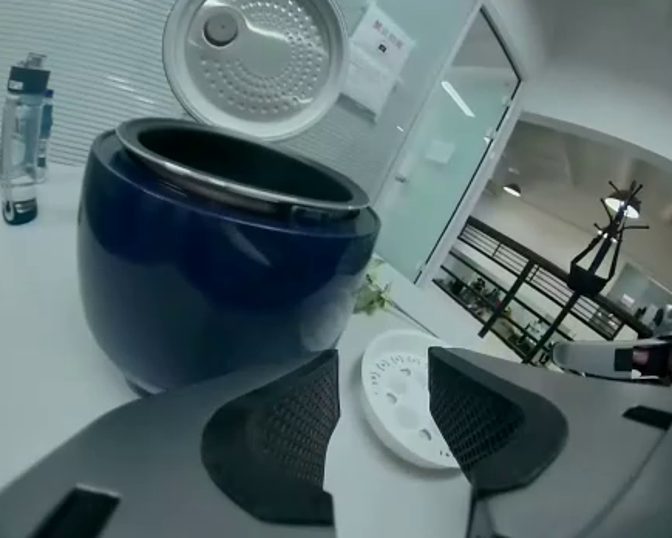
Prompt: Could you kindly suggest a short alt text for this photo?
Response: Gripper fingers in front of an open blue cooker on a white surface.

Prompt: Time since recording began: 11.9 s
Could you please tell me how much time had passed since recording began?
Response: 11.9 seconds had passed since recording began.

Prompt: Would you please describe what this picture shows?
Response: A two-fingered gripper reaches over a white surface towards a round white piece with holes, beside a dark blue cooker with its lid open, with bottles, a glass door and a black railing in the background.

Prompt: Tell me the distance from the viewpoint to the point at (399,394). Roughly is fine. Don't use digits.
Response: One foot

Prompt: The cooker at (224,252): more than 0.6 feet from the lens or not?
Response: No

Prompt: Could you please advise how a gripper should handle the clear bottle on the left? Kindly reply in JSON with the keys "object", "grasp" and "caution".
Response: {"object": "clear bottle with a dark cap", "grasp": "close the fingers gently around the middle of the body and keep it upright", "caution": "avoid squeezing hard or knocking the other bottle behind it"}

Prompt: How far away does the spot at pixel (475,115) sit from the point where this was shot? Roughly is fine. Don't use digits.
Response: Five feet

